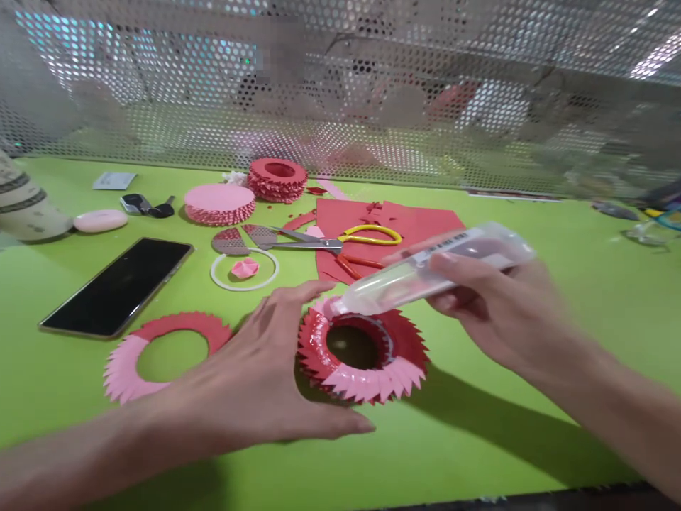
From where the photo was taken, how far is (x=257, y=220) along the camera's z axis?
36.9 centimetres

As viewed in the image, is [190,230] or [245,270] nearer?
[245,270]

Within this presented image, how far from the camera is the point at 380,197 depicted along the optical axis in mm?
519

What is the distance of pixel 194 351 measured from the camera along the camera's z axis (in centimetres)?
19.6

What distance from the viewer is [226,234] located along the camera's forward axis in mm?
359

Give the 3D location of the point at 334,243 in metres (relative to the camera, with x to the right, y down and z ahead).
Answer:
(-0.011, -0.026, 0.357)

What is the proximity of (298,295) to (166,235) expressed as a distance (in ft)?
0.909

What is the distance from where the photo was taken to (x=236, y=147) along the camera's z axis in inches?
20.27

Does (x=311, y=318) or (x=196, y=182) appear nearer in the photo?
(x=311, y=318)

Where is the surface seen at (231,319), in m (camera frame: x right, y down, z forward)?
(-0.121, 0.095, 0.232)

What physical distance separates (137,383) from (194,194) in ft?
1.062

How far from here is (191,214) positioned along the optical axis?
0.319 m

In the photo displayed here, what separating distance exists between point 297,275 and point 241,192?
0.692 feet

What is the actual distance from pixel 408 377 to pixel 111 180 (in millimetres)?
581

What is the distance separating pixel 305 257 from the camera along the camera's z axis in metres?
0.329

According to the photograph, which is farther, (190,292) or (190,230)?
(190,230)

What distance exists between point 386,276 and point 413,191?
461 millimetres

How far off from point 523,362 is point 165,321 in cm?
31.1

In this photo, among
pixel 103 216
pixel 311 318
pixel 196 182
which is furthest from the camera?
pixel 196 182

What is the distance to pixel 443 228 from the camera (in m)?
0.466

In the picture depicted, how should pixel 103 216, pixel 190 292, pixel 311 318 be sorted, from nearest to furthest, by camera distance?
pixel 311 318, pixel 190 292, pixel 103 216

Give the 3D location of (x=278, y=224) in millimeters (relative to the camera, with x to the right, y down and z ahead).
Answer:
(-106, -70, 369)

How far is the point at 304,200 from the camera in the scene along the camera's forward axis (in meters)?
0.443
